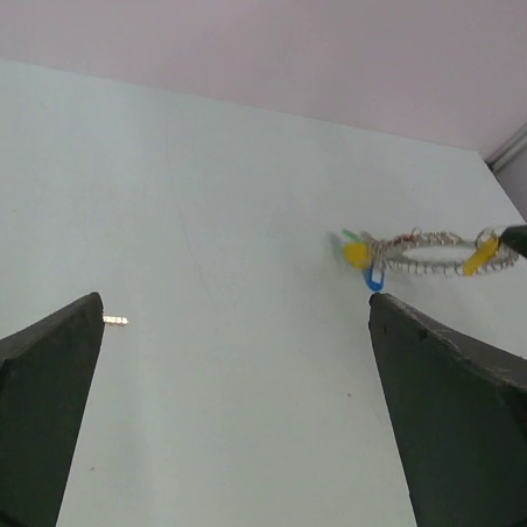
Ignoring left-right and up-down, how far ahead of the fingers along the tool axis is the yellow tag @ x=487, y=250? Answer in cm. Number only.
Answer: 18.7
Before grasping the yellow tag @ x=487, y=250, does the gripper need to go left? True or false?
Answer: false
